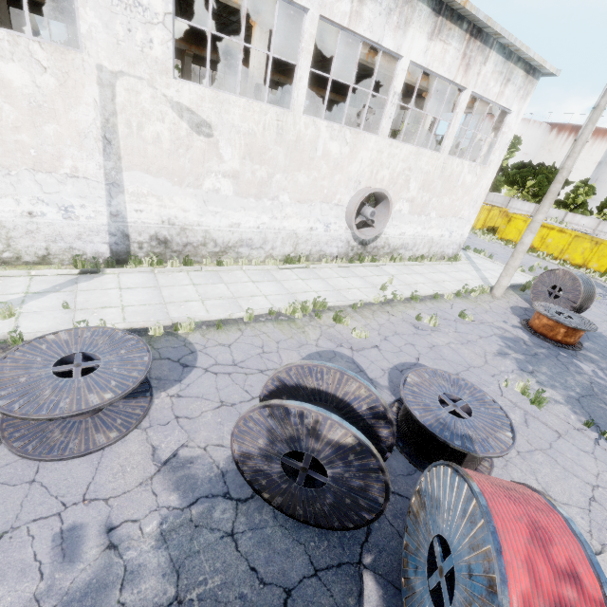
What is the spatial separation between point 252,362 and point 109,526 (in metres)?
3.70

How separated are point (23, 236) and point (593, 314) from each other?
23300 millimetres

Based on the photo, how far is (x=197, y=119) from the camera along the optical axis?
8914 mm

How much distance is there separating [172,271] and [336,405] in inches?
311

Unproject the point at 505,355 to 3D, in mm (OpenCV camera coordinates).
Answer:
(6448, 1646, 9664)

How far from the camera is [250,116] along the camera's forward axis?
9.57 meters

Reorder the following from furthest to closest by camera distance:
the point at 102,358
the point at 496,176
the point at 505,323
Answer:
the point at 496,176
the point at 505,323
the point at 102,358

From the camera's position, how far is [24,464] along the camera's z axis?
13.7ft

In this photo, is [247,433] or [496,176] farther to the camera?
[496,176]

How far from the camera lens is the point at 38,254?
28.4ft

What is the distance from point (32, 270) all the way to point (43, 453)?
242 inches

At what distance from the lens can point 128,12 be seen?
7191 millimetres

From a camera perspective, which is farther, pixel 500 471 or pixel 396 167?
pixel 396 167

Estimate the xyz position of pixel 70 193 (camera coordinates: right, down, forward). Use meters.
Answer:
(-6.39, -3.01, 8.33)

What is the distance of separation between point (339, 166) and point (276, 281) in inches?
207

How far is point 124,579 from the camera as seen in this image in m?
3.38

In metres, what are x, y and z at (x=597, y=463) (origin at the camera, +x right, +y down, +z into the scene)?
(6.14, 3.34, 6.35)

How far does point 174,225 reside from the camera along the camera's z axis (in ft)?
33.0

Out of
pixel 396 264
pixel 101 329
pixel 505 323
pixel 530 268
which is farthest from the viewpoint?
pixel 530 268

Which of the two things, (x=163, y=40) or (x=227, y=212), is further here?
(x=227, y=212)

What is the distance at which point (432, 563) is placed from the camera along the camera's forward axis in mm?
3410

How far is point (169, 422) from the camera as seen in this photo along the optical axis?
5191 mm

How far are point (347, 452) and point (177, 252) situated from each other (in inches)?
366
